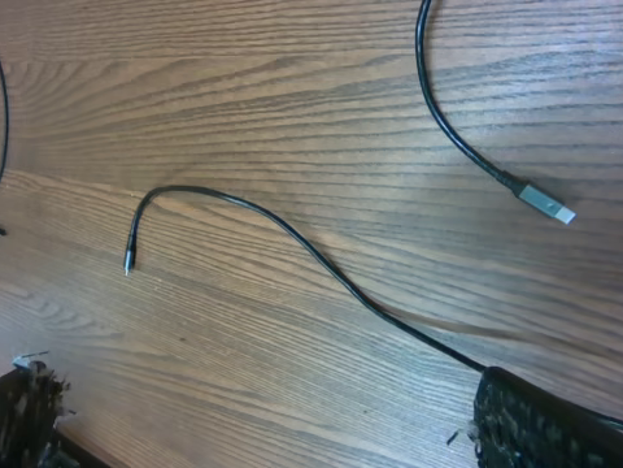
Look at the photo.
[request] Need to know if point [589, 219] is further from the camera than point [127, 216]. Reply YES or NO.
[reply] NO
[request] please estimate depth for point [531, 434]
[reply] roughly 8.0 cm
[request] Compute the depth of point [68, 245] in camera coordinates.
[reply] roughly 46.3 cm
